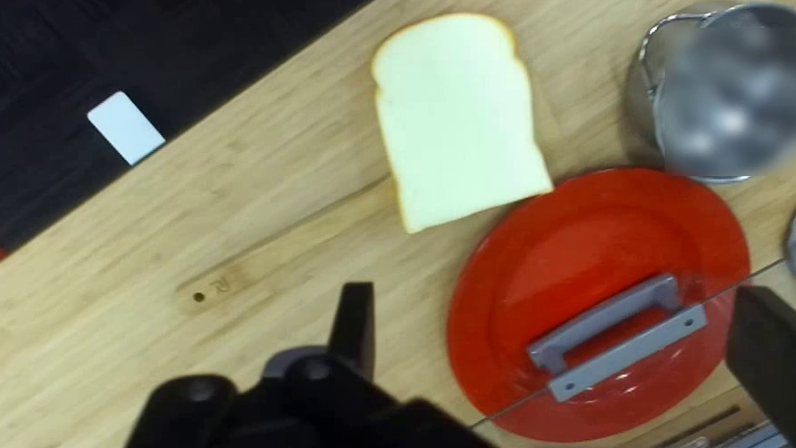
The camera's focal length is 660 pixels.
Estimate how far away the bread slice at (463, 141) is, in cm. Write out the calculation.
True span ≈ 13.4 cm
Edges: (434, 18), (480, 210)
Apparent span = √((480 − 434)² + (210 − 18)²) = 197 px
Depth = focal length × true span ÷ apparent span = 660 × 13.4 ÷ 197 = 44.9 cm
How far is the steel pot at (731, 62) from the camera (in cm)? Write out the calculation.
True span ≈ 12.4 cm
Edges: (731, 2), (731, 181)
Apparent span = 181 − 2 = 179 px
Depth = focal length × true span ÷ apparent span = 660 × 12.4 ÷ 179 = 45.7 cm
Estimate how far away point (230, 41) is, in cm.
121.3
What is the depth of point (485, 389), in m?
0.554
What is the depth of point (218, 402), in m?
0.105
